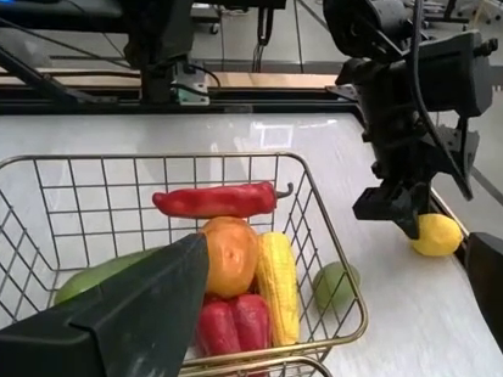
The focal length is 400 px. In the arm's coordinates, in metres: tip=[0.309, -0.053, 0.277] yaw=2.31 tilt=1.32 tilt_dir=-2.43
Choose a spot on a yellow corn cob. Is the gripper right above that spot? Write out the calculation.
Yellow corn cob: pixel (278, 285)
Going straight down, the gripper lands: below the picture
Error right in the picture ≈ -0.003 m
Error up in the picture ≈ 0.172 m
Picture right, in the arm's axes = (cos(yaw), sin(yaw)) = (cos(2.31), sin(2.31)) = (-0.674, 0.739)
Picture up, in the arm's axes = (-sin(yaw), cos(yaw)) = (-0.739, -0.674)
Move = error right * picture right + error up * picture up = -0.003 * (-0.674, 0.739) + 0.172 * (-0.739, -0.674) = (-0.125, -0.118) m
New position = tip + move = (0.309, -0.053) + (-0.125, -0.118) = (0.184, -0.171) m
Distance to move = sqrt((-0.125)^2 + (-0.118)^2) = 0.172 m
Lined up (within 0.02 m)? 0.172 >= 0.02, so no
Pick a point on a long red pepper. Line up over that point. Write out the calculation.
Long red pepper: pixel (213, 198)
Going straight down, the gripper lands: below the picture
Error right in the picture ≈ -0.074 m
Error up in the picture ≈ 0.227 m
Picture right, in the arm's axes = (cos(yaw), sin(yaw)) = (cos(2.31), sin(2.31)) = (-0.674, 0.739)
Picture up, in the arm's axes = (-sin(yaw), cos(yaw)) = (-0.739, -0.674)
Move = error right * picture right + error up * picture up = -0.074 * (-0.674, 0.739) + 0.227 * (-0.739, -0.674) = (-0.118, -0.208) m
New position = tip + move = (0.309, -0.053) + (-0.118, -0.208) = (0.191, -0.261) m
Distance to move = sqrt((-0.118)^2 + (-0.208)^2) = 0.239 m
Lined up already (within 0.02 m)? 0.239 >= 0.02, so no
